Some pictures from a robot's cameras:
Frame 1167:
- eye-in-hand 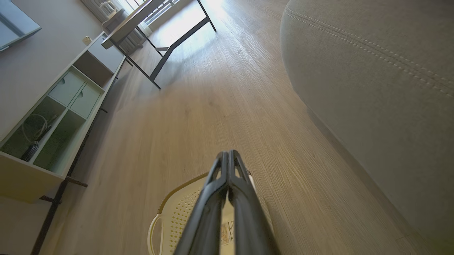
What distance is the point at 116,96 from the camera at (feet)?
About 6.5 feet.

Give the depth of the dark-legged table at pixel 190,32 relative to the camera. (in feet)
About 4.7 feet.

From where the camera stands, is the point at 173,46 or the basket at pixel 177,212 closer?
The basket at pixel 177,212.

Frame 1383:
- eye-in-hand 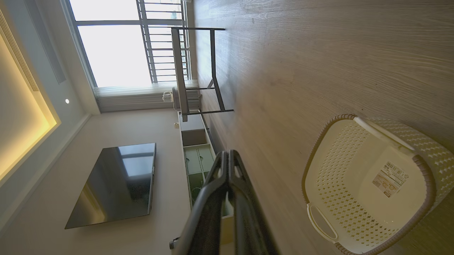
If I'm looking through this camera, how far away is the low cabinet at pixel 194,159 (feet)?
About 6.1 feet.

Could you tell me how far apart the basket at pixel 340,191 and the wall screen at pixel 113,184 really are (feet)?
About 6.4 feet.

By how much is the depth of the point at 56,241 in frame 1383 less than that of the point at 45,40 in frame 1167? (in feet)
1.1 feet.

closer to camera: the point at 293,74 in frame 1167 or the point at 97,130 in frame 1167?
The point at 293,74 in frame 1167.

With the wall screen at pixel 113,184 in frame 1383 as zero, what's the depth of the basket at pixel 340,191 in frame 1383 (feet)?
About -4.1 feet.

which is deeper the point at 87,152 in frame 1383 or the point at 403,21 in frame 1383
The point at 87,152 in frame 1383.

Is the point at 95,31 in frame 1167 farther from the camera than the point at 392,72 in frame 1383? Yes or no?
Yes.

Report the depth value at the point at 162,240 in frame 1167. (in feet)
About 1.5 feet.

